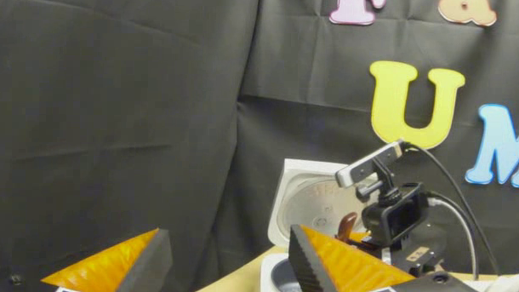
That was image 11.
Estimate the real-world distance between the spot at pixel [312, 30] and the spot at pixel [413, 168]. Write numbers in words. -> Seventy-four centimetres
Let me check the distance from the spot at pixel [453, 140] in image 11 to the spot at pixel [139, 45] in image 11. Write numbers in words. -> One hundred eight centimetres
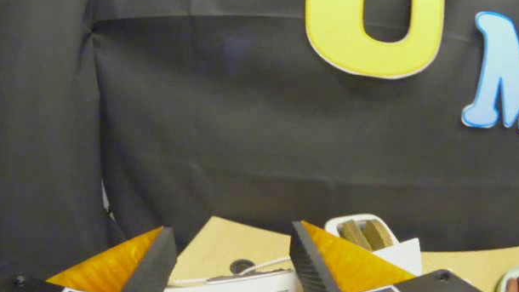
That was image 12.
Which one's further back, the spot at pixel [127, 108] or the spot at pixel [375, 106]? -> The spot at pixel [127, 108]
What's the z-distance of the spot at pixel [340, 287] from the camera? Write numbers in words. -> Nine centimetres
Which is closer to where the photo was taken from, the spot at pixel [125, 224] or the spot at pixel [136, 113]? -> The spot at pixel [136, 113]
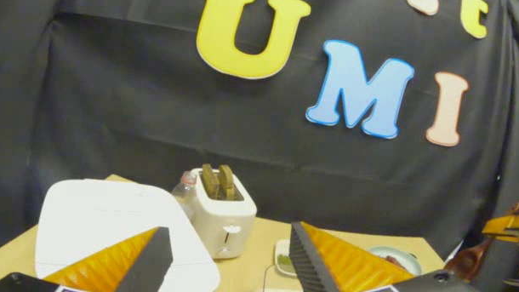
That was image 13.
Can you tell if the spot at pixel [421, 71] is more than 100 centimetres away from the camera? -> No
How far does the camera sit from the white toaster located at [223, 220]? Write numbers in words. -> Fifty-seven centimetres
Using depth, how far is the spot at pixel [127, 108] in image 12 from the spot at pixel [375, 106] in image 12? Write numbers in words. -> Fifty-four centimetres
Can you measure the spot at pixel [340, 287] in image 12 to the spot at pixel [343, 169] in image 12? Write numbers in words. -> Forty-eight centimetres
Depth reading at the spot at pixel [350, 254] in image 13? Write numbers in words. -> Eleven centimetres
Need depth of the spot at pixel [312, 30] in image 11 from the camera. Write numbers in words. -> One hundred four centimetres
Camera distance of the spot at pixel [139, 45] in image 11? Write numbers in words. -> Sixty-eight centimetres
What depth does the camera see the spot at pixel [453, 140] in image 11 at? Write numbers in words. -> Seventy-eight centimetres
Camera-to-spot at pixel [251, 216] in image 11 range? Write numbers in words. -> One hundred twelve centimetres
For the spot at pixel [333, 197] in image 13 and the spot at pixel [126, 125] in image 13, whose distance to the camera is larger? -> The spot at pixel [333, 197] in image 13
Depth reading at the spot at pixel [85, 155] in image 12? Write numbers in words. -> Sixty centimetres
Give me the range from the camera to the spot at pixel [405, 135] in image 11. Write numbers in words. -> Eighty-six centimetres
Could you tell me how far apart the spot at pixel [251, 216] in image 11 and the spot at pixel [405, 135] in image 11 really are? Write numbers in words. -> Seventy-one centimetres
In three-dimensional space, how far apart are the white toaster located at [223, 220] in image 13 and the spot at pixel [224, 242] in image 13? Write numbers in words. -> Seven centimetres
